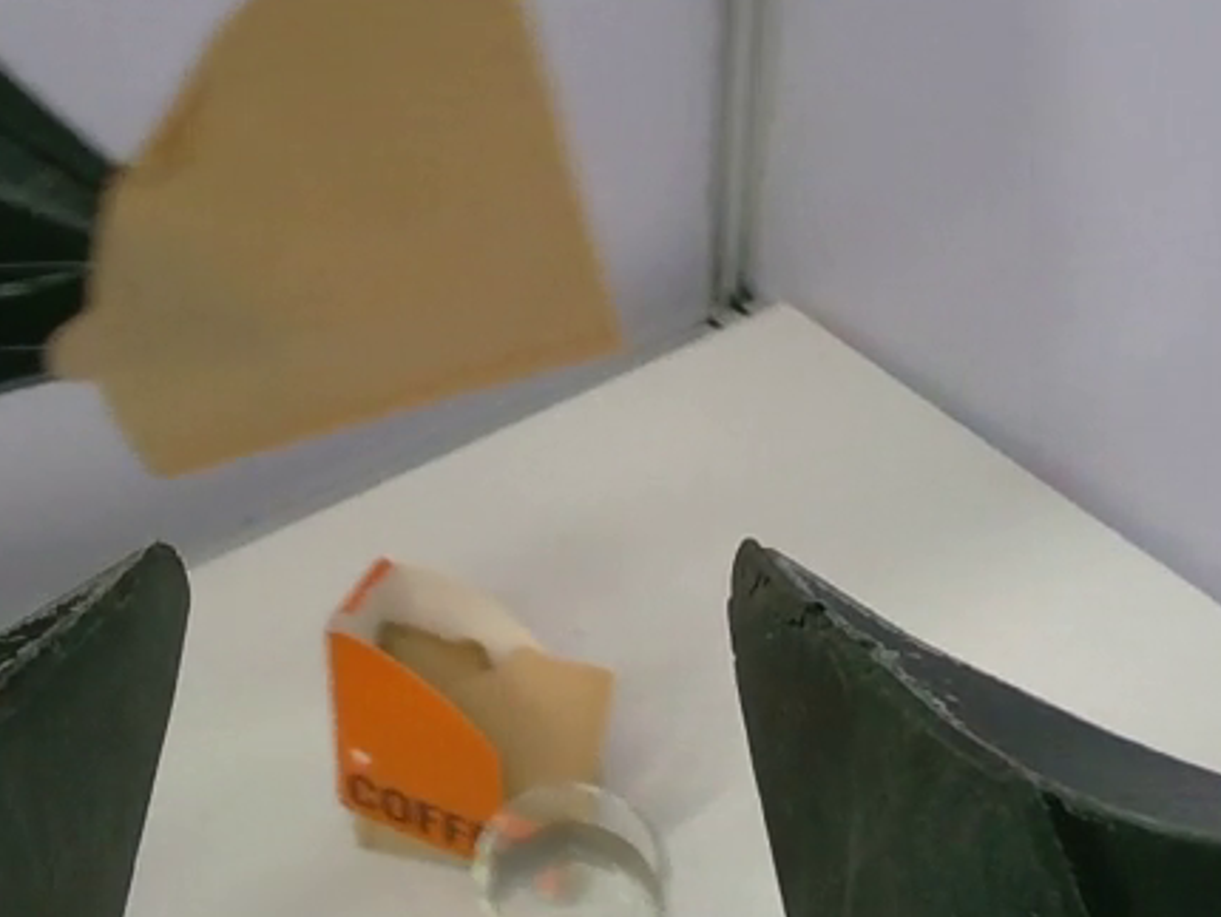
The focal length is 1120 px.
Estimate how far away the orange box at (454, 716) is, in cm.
54.6
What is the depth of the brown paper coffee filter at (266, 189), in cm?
21.0
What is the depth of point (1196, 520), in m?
0.65
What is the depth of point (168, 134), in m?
0.20
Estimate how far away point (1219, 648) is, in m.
0.62
